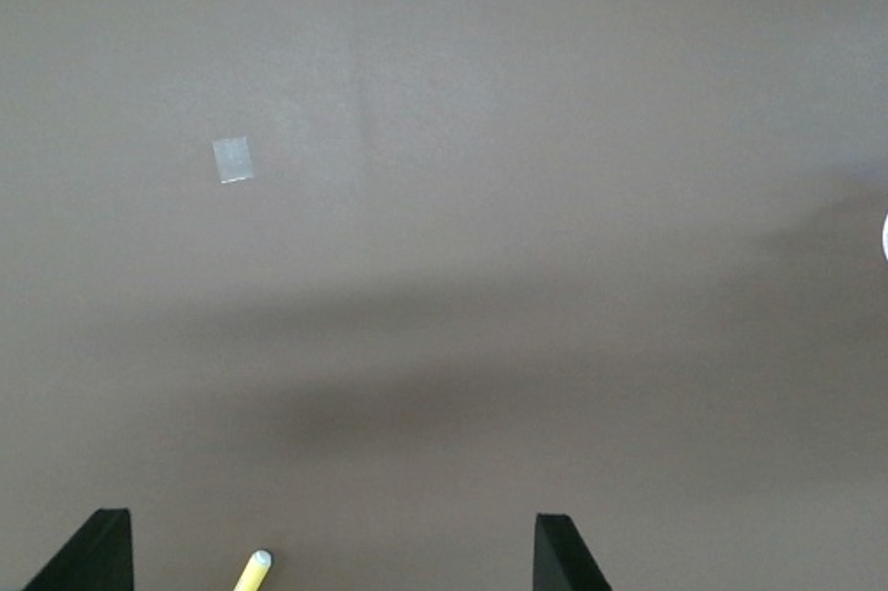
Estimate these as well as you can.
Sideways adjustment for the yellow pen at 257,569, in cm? Left by 8.2 centimeters.
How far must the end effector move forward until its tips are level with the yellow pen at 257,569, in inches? 13.1 inches.
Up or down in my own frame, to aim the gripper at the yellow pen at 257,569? Down.
